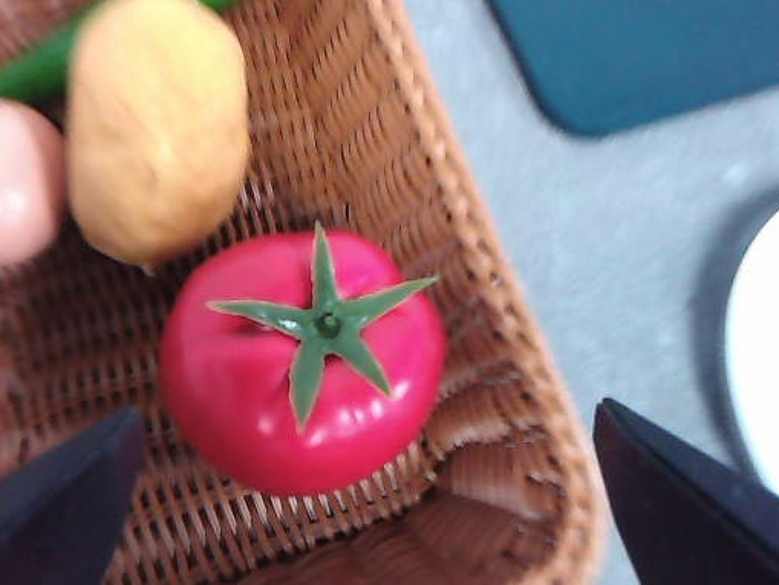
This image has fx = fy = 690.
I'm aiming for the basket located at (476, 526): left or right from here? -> right
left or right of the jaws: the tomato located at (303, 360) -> left
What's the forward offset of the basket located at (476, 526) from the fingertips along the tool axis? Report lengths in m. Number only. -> 0.067
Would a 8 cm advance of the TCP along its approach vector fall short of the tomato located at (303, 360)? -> No
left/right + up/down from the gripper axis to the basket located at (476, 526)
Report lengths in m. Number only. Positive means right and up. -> [0.031, -0.083]
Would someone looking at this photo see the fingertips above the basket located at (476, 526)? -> Yes
